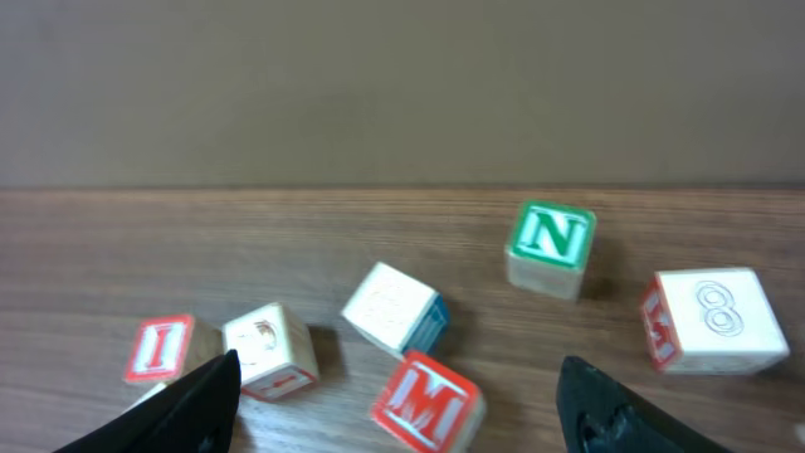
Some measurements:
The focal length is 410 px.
Operator: If image x increased to the left instead, would the x of the green-lettered cube located at <549, 244> minus the x of the dog-picture cube located at <267, 334> be negative or positive?
Robot: negative
Operator: In this photo, which way should my eyes move to go from the dog-picture cube located at <267, 334> to the green-lettered cube located at <549, 244>, left or right?
Robot: right
